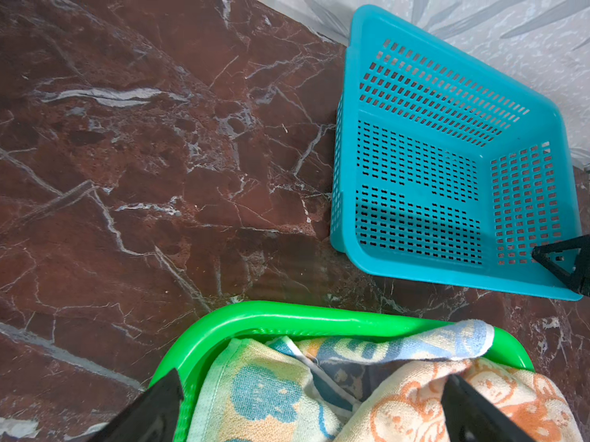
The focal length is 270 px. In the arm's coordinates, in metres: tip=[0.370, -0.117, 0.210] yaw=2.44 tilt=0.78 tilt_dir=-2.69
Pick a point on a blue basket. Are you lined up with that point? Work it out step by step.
Blue basket: pixel (453, 180)
Where the gripper would land if it went straight down: (238, 341)
Offset right in the image ~ 0.324 m
Offset up in the image ~ 0.210 m
Image right, in the arm's axes = (cos(yaw), sin(yaw)) = (cos(2.44), sin(2.44)) = (-0.764, 0.645)
Image up, in the arm's axes = (-sin(yaw), cos(yaw)) = (-0.645, -0.764)
Move = offset right * image right + offset up * image up = 0.324 * (-0.764, 0.645) + 0.210 * (-0.645, -0.764) = (-0.383, 0.049) m
New position = tip + move = (0.370, -0.117) + (-0.383, 0.049) = (-0.013, -0.068) m
Distance to move = sqrt((-0.383)**2 + 0.049**2) = 0.386 m
Lined up (within 0.02 m)? 0.386 >= 0.02, so no
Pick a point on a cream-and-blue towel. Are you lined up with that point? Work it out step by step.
Cream-and-blue towel: pixel (284, 392)
Where the gripper would land if it went straight down: (238, 341)
Offset right in the image ~ 0.035 m
Offset up in the image ~ -0.037 m
Image right, in the arm's axes = (cos(yaw), sin(yaw)) = (cos(2.44), sin(2.44)) = (-0.764, 0.645)
Image up, in the arm's axes = (-sin(yaw), cos(yaw)) = (-0.645, -0.764)
Move = offset right * image right + offset up * image up = 0.035 * (-0.764, 0.645) + (-0.037) * (-0.645, -0.764) = (-0.003, 0.051) m
New position = tip + move = (0.370, -0.117) + (-0.003, 0.051) = (0.367, -0.066) m
Distance to move = sqrt((-0.003)**2 + 0.051**2) = 0.051 m
Lined up (within 0.02 m)? 0.051 >= 0.02, so no
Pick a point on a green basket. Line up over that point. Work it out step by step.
Green basket: pixel (260, 321)
Where the gripper would land if it went straight down: (238, 341)
Offset right in the image ~ 0.007 m
Offset up in the image ~ 0.019 m
Image right, in the arm's axes = (cos(yaw), sin(yaw)) = (cos(2.44), sin(2.44)) = (-0.764, 0.645)
Image up, in the arm's axes = (-sin(yaw), cos(yaw)) = (-0.645, -0.764)
Move = offset right * image right + offset up * image up = 0.007 * (-0.764, 0.645) + 0.019 * (-0.645, -0.764) = (-0.018, -0.010) m
New position = tip + move = (0.370, -0.117) + (-0.018, -0.010) = (0.352, -0.127) m
Distance to move = sqrt((-0.018)**2 + (-0.010)**2) = 0.021 m
Lined up before moving (within 0.02 m)? 0.021 >= 0.02, so no
